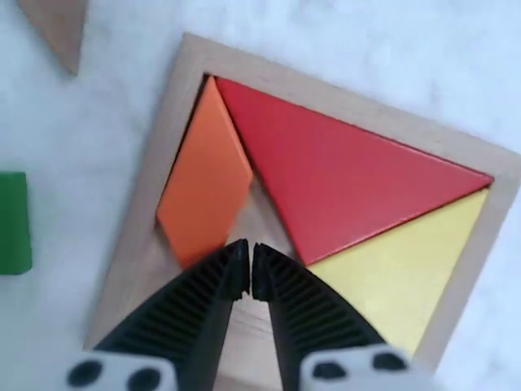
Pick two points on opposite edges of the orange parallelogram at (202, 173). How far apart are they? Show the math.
Actual size ≈ 2.6 cm
Endpoints: (174, 163), (248, 191)
Size in pixels = sqrt((248 - 174)^2 + (191 - 163)^2) = 79 px
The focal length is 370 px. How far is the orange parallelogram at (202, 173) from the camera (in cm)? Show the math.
Distance from the camera = focal length * actual size / size in pixels = 370 * 2.6 / 79 = 12.2 cm
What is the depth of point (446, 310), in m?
0.126
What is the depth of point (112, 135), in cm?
12.3
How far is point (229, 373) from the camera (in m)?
0.136
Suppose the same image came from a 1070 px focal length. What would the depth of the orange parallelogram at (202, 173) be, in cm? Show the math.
Distance from the camera = focal length * actual size / size in pixels = 1070 * 2.6 / 79 = 35.2 cm
